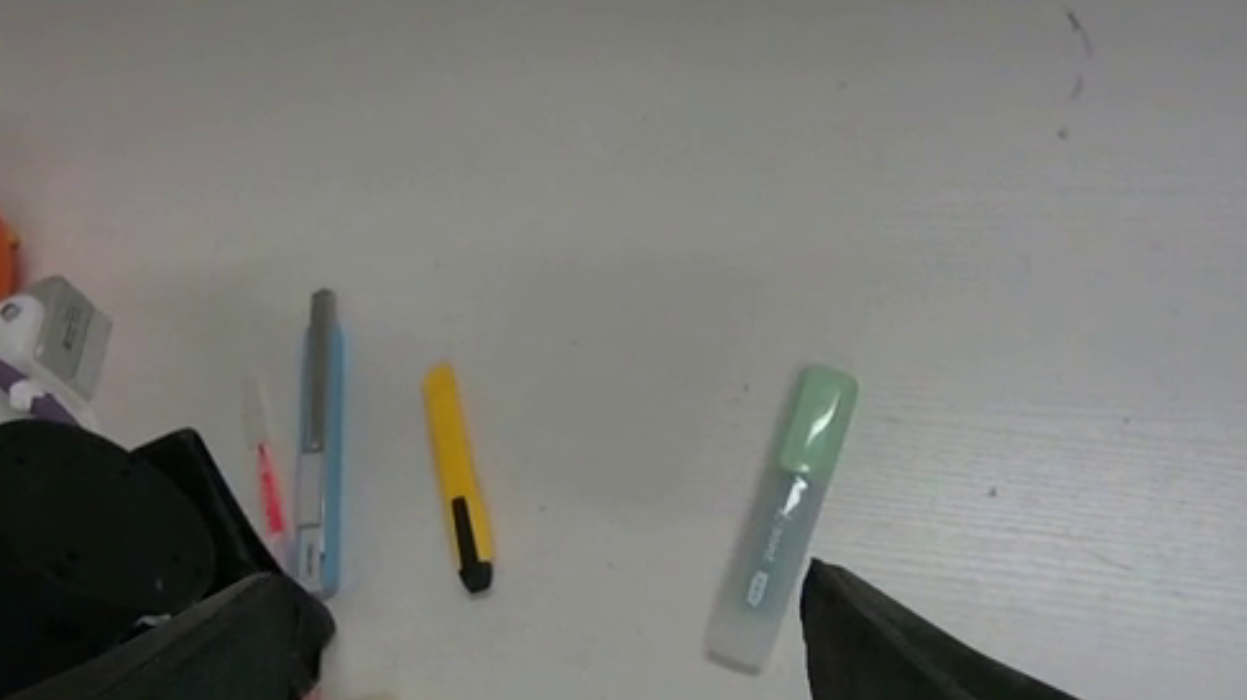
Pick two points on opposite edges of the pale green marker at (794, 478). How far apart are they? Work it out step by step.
Physical span ≈ 12.3 cm
Edges: (732, 666), (832, 368)
Span in the image = √((832 - 732)² + (666 - 368)²) = 314 px
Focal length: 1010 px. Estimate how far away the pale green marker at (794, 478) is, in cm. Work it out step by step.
Depth = focal length × physical span / span in the image = 1010 × 12.3 / 314 = 39.6 cm
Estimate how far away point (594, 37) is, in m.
0.47
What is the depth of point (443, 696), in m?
0.40
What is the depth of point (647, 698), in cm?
38.5
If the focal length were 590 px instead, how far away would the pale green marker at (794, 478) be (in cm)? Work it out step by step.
Depth = focal length × physical span / span in the image = 590 × 12.3 / 314 = 23.1 cm
